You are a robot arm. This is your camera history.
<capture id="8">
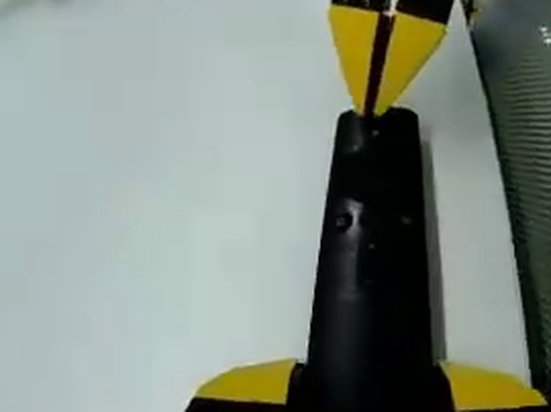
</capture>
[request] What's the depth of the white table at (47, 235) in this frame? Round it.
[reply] 8 inches
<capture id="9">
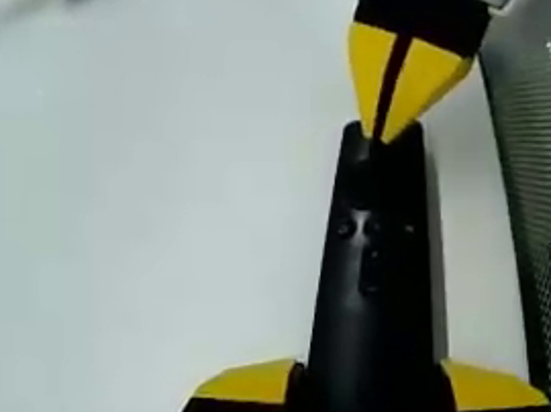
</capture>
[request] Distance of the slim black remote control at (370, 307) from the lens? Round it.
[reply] 5 inches
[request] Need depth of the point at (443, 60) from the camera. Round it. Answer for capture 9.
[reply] 5 inches
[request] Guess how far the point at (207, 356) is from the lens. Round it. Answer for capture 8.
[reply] 6 inches
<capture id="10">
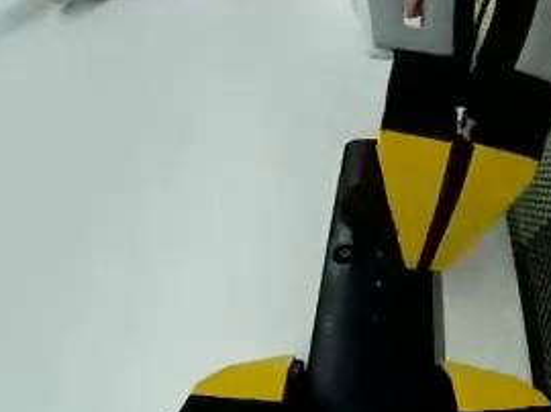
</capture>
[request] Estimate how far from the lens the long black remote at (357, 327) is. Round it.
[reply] 5 inches
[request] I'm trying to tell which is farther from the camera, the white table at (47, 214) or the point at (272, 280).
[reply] the white table at (47, 214)
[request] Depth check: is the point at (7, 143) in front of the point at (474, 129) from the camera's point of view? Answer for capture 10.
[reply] no
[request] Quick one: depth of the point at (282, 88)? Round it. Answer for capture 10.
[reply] 10 inches
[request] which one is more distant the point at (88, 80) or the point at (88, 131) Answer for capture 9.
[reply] the point at (88, 80)
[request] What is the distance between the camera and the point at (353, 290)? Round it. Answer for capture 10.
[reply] 5 inches
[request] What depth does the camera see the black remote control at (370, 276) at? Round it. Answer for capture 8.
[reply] 5 inches
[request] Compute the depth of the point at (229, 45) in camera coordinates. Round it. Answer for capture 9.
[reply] 12 inches
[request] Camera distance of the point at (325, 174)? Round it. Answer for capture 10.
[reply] 8 inches
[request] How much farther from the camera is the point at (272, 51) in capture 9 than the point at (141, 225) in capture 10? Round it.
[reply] 4 inches
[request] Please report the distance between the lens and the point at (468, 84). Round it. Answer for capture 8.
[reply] 8 inches
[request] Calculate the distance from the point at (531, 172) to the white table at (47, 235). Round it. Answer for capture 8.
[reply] 9 inches
